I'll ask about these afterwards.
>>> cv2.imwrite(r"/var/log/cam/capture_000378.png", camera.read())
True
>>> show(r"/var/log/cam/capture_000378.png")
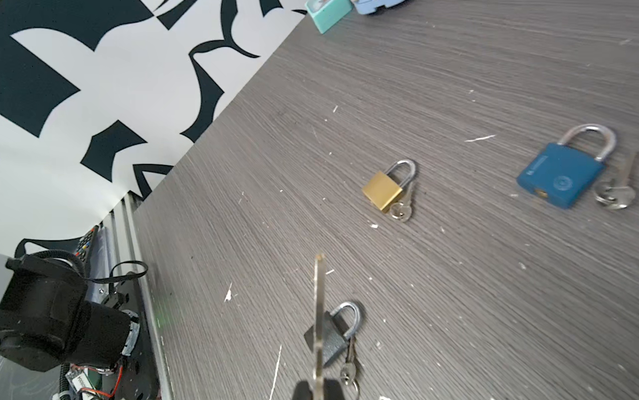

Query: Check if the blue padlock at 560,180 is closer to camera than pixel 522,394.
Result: No
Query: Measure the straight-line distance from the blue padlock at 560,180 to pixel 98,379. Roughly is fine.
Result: About 20 inches
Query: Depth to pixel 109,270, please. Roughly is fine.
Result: About 21 inches
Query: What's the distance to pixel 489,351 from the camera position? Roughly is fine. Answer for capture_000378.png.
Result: About 9 inches
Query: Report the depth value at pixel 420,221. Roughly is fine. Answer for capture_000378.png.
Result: About 11 inches
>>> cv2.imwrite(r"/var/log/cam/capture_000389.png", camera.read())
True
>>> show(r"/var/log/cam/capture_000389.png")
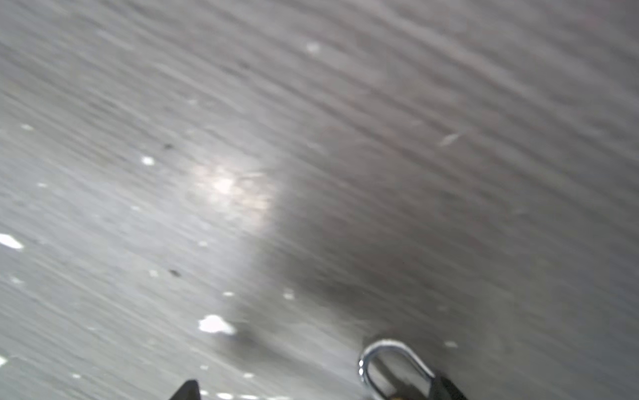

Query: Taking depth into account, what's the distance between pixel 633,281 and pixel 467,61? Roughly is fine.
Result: About 2 inches
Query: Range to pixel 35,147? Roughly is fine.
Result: About 4 inches
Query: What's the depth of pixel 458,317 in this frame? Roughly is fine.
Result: About 3 inches
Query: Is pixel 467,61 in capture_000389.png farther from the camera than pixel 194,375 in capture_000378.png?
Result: No
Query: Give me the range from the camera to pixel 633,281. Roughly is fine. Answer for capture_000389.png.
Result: About 3 inches
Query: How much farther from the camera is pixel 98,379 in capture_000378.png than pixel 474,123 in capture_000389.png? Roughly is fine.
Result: 13 inches
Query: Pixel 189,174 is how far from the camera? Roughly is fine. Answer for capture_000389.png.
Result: About 3 inches
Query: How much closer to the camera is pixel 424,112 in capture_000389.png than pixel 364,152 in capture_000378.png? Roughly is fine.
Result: 12 inches
